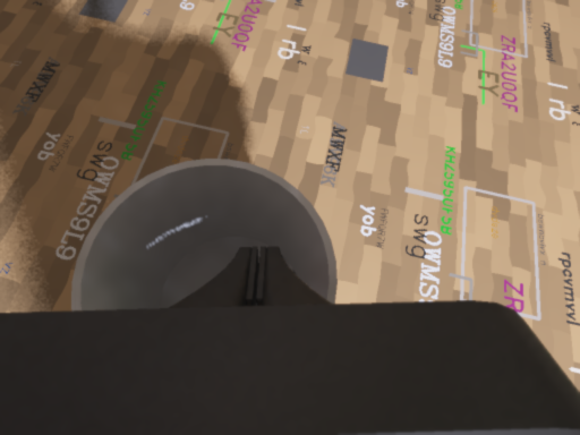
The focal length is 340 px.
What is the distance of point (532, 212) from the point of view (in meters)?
0.245

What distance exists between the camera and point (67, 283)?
0.206 meters

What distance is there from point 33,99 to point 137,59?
0.263ft

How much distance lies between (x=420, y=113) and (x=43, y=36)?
1.004 feet

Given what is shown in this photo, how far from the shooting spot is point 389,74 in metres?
0.284

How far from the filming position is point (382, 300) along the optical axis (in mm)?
215

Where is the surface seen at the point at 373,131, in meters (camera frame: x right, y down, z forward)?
(0.063, -0.065, 0.261)

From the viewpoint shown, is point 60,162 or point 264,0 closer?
point 60,162

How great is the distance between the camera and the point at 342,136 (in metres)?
0.258

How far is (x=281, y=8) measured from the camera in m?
0.304

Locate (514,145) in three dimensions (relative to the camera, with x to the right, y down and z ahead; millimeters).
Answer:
(173, -55, 265)

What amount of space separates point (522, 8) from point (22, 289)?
463 mm

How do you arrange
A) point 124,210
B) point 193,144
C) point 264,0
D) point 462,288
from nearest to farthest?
point 124,210
point 462,288
point 193,144
point 264,0

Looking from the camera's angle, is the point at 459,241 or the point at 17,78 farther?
the point at 17,78

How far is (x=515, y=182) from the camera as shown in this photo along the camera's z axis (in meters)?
0.253

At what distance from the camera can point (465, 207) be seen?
24.2 centimetres

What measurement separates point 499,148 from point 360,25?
0.157m
